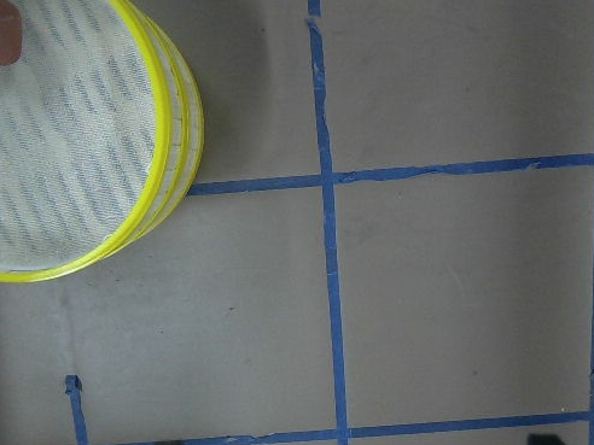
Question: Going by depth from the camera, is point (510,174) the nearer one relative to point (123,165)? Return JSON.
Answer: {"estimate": false}

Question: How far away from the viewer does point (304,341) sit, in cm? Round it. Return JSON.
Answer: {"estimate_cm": 51}

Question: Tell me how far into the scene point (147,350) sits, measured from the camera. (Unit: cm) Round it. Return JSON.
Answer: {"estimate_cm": 51}

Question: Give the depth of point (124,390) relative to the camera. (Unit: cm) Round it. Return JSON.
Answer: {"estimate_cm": 52}

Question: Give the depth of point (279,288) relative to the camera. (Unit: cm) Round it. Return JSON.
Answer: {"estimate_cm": 50}

